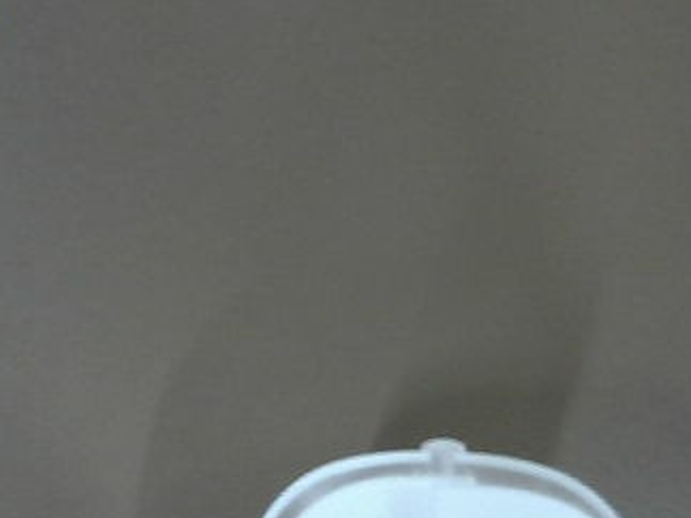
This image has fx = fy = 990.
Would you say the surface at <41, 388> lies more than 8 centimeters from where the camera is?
yes
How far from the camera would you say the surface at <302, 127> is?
Close to 15.0 centimeters.
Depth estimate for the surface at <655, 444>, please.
16.3 centimeters or so.
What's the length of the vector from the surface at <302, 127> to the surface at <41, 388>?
6.1 centimeters or so.
